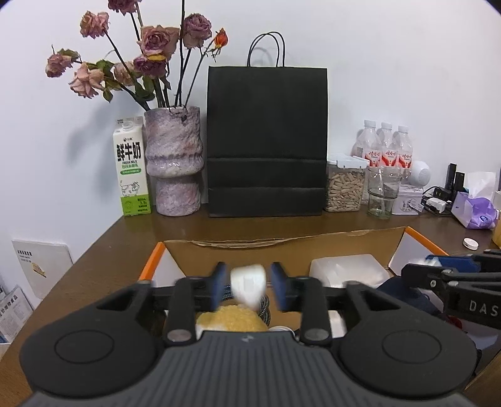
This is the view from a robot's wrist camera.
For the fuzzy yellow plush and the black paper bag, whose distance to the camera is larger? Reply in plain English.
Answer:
It's the black paper bag.
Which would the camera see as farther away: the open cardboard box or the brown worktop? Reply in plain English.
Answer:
It's the brown worktop.
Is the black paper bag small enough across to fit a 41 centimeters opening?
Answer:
Yes.
